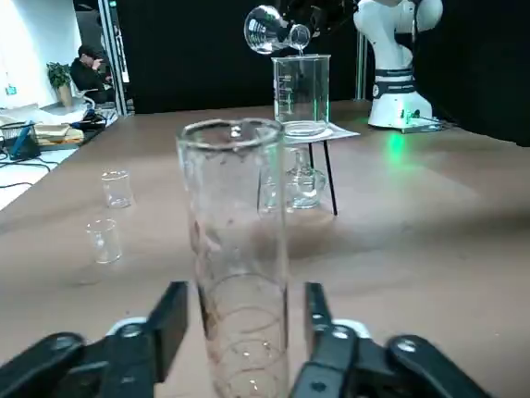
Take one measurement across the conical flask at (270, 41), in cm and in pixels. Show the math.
Physical span ~ 7.5 cm
Edges: (263, 54), (283, 20)
Span in pixels = sqrt((283 - 263)**2 + (54 - 20)**2) = 39 px
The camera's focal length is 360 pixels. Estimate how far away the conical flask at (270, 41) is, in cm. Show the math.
Distance from the camera = focal length * physical span / span in pixels = 360 * 7.5 / 39 = 69.2 cm
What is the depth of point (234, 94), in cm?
168.9
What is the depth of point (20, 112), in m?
1.18
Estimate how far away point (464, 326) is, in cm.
34.5
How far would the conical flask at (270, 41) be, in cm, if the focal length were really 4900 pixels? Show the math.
Distance from the camera = focal length * physical span / span in pixels = 4900 * 7.5 / 39 = 942.3 cm
